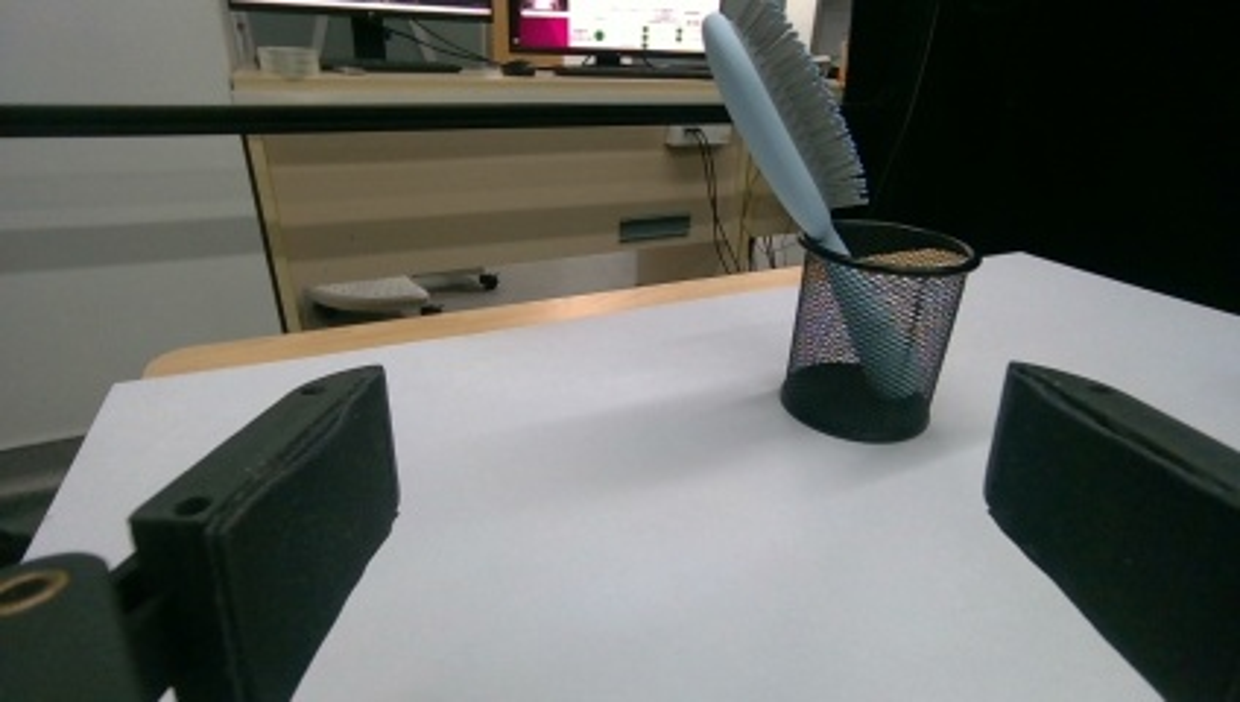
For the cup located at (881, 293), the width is 2.9 in.
